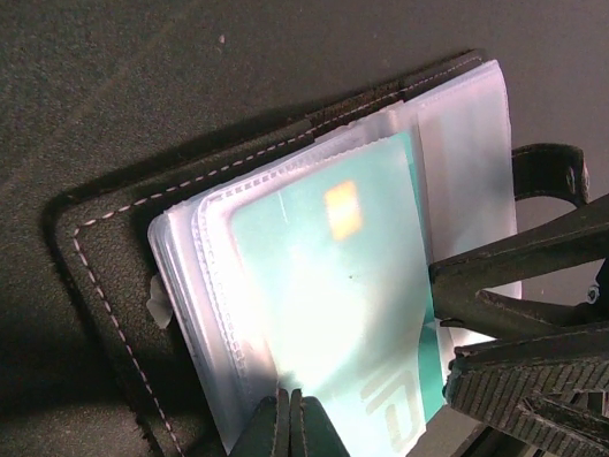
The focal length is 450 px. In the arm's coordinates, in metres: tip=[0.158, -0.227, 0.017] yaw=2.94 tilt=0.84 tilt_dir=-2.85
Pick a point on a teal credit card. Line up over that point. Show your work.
Teal credit card: pixel (329, 245)
Going straight down, the gripper lands at: (254, 404)
Offset right in the picture ≈ 0.010 m
Offset up in the picture ≈ 0.037 m
Picture right, in the arm's axes = (cos(yaw), sin(yaw)) = (cos(2.94), sin(2.94)) = (-0.980, 0.200)
Picture up, in the arm's axes = (-sin(yaw), cos(yaw)) = (-0.200, -0.980)
Move = offset right · picture right + offset up · picture up = 0.010 · (-0.980, 0.200) + 0.037 · (-0.200, -0.980) = (-0.017, -0.034) m
Goal = tip + move = (0.158, -0.227) + (-0.017, -0.034) = (0.141, -0.261) m
Distance to move = √((-0.017)² + (-0.034)²) = 0.038 m
Lined up to begin with (within 0.02 m)? 0.038 ≥ 0.02, so no
